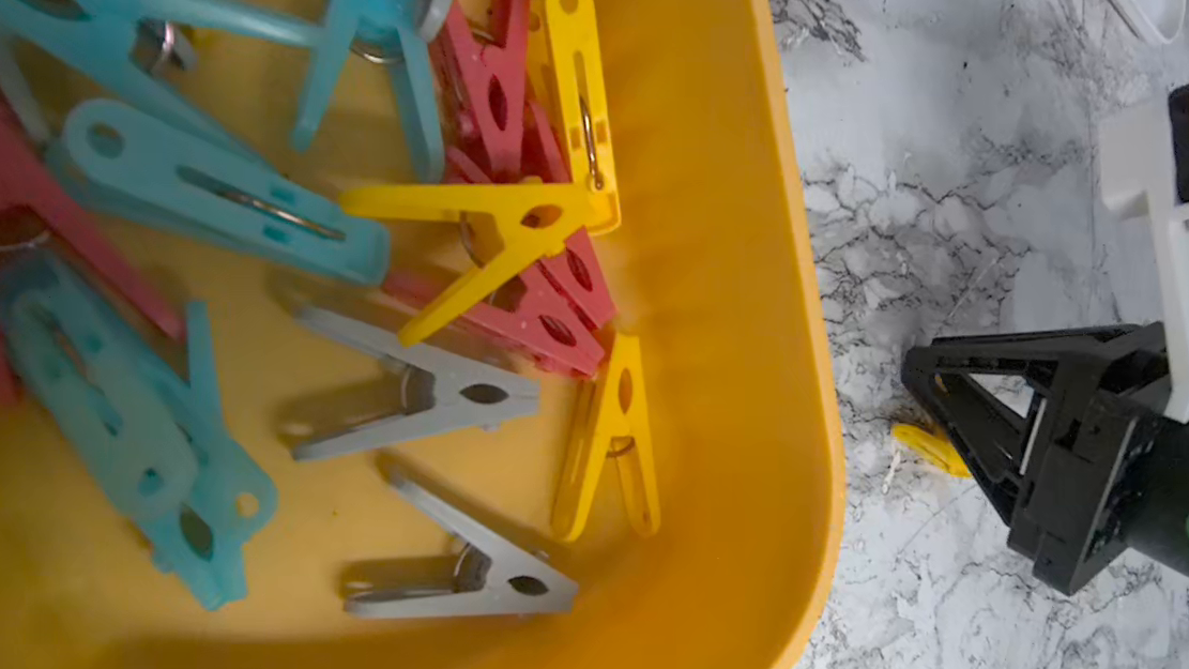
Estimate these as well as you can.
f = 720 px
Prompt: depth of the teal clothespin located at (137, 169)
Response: 12.0 centimetres.

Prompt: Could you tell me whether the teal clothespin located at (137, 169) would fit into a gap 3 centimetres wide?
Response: Yes.

